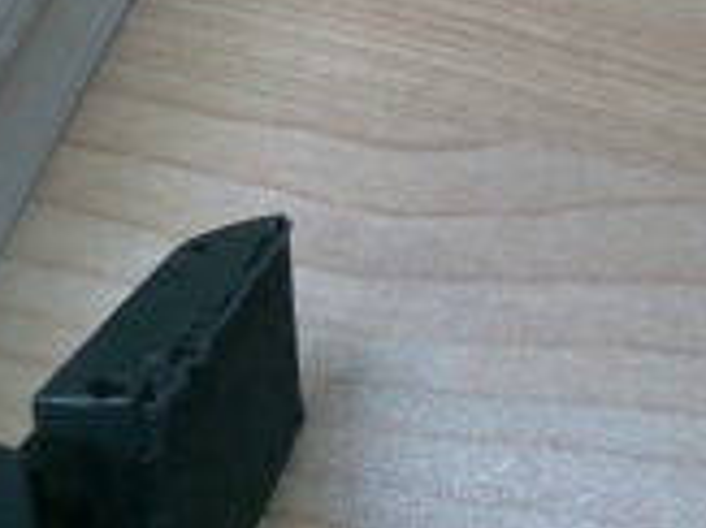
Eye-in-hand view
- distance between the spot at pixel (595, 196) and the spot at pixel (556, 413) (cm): 2.9
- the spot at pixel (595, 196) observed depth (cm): 11.6
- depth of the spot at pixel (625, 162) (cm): 11.8
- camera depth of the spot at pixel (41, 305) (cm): 12.1
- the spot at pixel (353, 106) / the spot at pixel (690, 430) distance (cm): 6.1
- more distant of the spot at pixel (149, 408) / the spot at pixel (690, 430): spot at pixel (690, 430)
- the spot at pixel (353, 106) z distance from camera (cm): 12.8
